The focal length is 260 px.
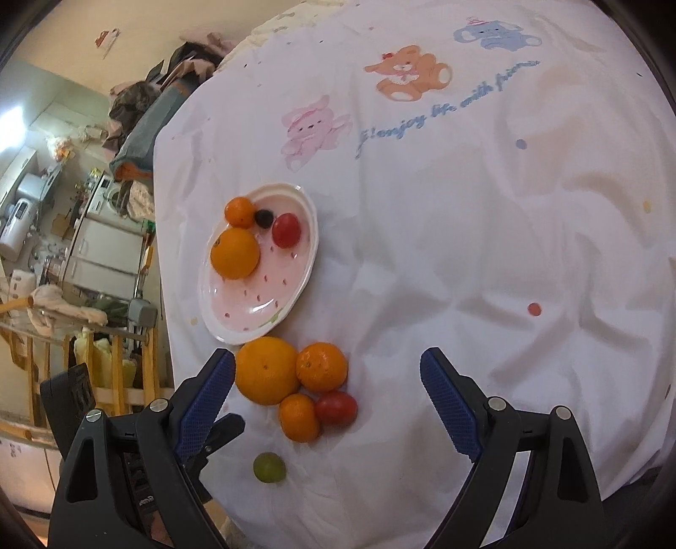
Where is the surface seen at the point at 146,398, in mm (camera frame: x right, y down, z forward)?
(-1076, 693, 1152)

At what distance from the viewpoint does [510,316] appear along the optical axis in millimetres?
141

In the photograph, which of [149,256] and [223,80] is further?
[149,256]

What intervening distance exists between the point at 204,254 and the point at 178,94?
70.6 cm

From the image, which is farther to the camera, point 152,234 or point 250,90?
point 152,234

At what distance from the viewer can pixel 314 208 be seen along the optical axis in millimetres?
251

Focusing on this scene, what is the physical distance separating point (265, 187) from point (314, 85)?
0.221 metres

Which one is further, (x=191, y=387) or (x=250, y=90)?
(x=250, y=90)

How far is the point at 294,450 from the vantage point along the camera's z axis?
20.3 centimetres

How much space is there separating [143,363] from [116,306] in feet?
3.011

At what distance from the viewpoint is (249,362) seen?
0.694ft

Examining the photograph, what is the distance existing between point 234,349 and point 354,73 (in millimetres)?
420

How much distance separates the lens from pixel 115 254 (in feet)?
6.274

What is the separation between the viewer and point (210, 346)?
0.979 ft

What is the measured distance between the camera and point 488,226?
16.5 centimetres

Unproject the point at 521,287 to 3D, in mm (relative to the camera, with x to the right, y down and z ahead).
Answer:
(131, 5, 141)

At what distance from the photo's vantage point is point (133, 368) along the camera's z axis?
1406mm

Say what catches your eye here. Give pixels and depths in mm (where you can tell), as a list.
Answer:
- pink-and-white plate [304, 262]
- white tablecloth [465, 211]: 179 mm
- wooden rack [118, 373]: 1124 mm
- green grape [269, 466]: 192 mm
